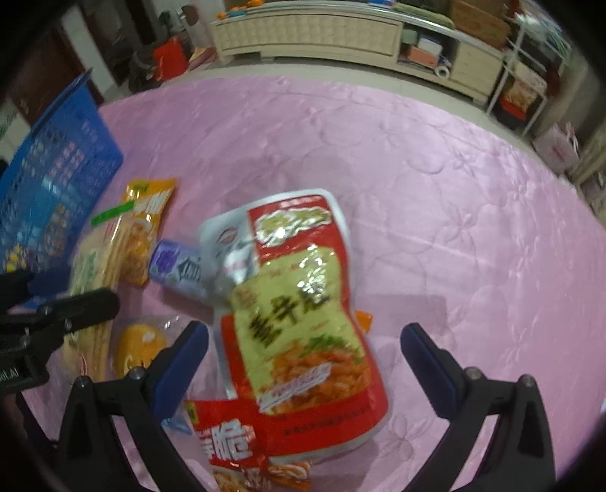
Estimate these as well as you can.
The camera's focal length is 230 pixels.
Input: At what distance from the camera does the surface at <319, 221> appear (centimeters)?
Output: 12.2
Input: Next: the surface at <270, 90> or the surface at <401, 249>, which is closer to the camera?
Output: surface at <401, 249>
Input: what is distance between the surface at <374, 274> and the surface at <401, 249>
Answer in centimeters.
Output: 2.6
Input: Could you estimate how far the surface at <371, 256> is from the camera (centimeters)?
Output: 13.8
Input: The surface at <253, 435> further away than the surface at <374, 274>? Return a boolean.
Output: False
